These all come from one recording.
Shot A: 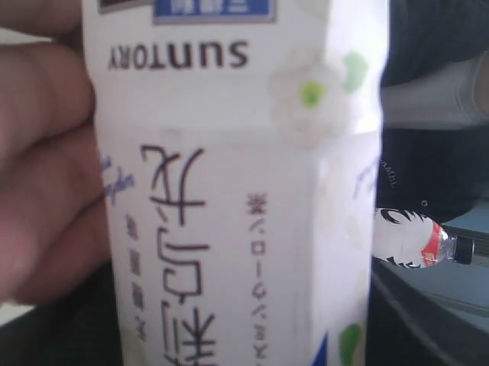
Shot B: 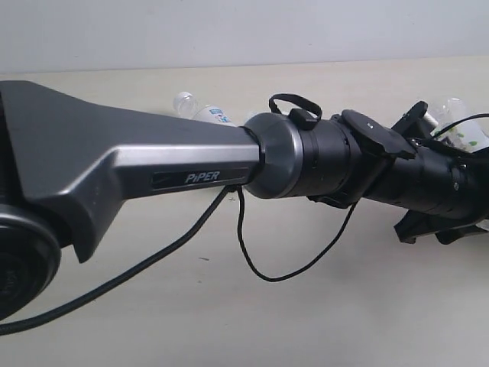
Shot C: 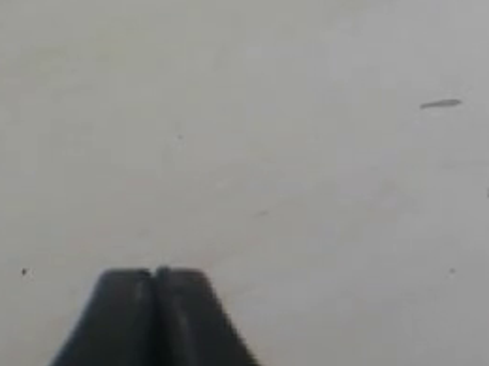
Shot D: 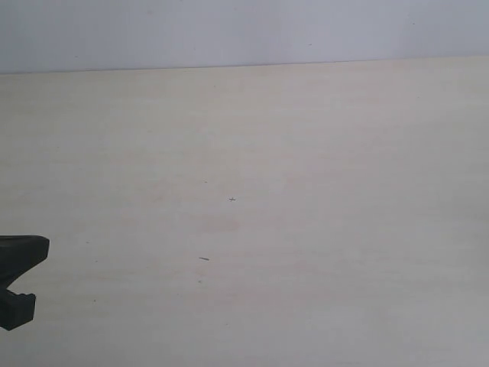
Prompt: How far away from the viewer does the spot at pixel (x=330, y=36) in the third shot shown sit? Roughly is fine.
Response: Roughly 308 mm.

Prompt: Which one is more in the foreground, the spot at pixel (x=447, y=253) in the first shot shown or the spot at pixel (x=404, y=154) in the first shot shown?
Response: The spot at pixel (x=447, y=253) in the first shot shown.

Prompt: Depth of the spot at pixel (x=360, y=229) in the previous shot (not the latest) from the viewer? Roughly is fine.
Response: Roughly 280 mm.

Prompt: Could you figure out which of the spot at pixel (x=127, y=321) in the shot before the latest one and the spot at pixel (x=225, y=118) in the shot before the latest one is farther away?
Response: The spot at pixel (x=225, y=118) in the shot before the latest one.

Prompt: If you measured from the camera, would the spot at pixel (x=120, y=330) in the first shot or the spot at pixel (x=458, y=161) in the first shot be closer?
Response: The spot at pixel (x=120, y=330) in the first shot.

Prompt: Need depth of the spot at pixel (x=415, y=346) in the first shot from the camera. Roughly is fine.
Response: Roughly 55 mm.

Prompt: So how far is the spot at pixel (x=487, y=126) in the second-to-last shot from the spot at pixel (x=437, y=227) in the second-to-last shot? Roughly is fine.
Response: Roughly 42 mm.

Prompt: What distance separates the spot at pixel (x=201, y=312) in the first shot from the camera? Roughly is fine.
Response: Roughly 68 mm.

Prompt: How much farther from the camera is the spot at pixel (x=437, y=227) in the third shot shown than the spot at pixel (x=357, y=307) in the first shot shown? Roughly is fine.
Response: 209 mm.

